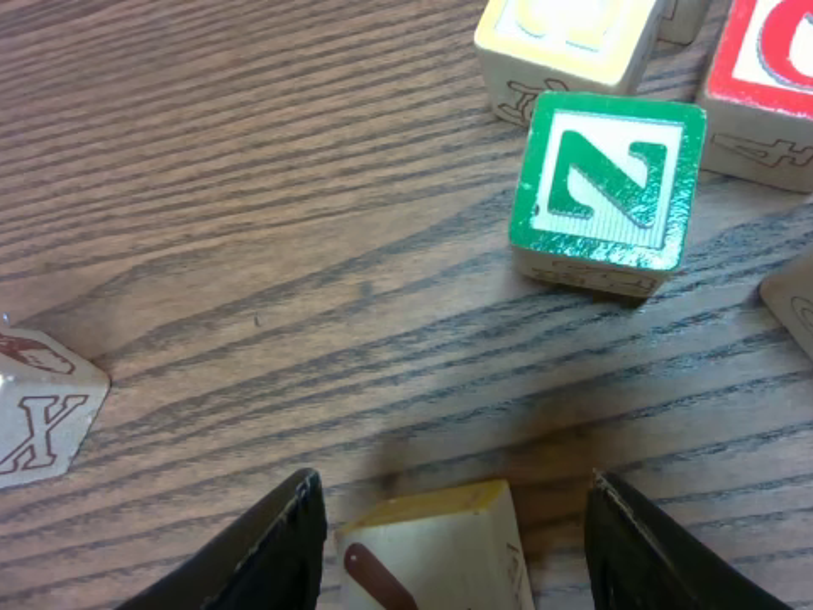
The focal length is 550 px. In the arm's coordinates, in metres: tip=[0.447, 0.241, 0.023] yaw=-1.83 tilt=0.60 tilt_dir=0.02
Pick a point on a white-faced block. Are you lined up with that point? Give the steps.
White-faced block: pixel (11, 395)
Where the gripper would land if it went straight down: (450, 504)
Offset right in the image ≈ -0.101 m
Offset up in the image ≈ 0.018 m
Image right, in the arm's axes = (cos(yaw), sin(yaw)) = (cos(-1.83), sin(-1.83)) = (-0.256, -0.967)
Image up, in the arm's axes = (-sin(yaw), cos(yaw)) = (0.967, -0.256)
Move = offset right × image right + offset up × image up = -0.101 × (-0.256, -0.967) + 0.018 × (0.967, -0.256) = (0.043, 0.093) m
Target = tip + move = (0.447, 0.241) + (0.043, 0.093) = (0.490, 0.334) m
Distance to move = √(0.043² + 0.093²) = 0.102 m
Lined up (within 0.02 m)? 0.102 ≥ 0.02, so no
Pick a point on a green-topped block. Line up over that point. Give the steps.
Green-topped block: pixel (613, 155)
Where the gripper would land if it went straight down: (450, 504)
Offset right in the image ≈ 0.029 m
Offset up in the image ≈ 0.061 m
Image right, in the arm's axes = (cos(yaw), sin(yaw)) = (cos(-1.83), sin(-1.83)) = (-0.256, -0.967)
Image up, in the arm's axes = (-sin(yaw), cos(yaw)) = (0.967, -0.256)
Move = offset right × image right + offset up × image up = 0.029 × (-0.256, -0.967) + 0.061 × (0.967, -0.256) = (0.052, -0.044) m
Target = tip + move = (0.447, 0.241) + (0.052, -0.044) = (0.499, 0.197) m
Distance to move = √(0.052² + (-0.044)²) = 0.068 m
Lined up before the move (within 0.02 m)? 0.068 ≥ 0.02, so no
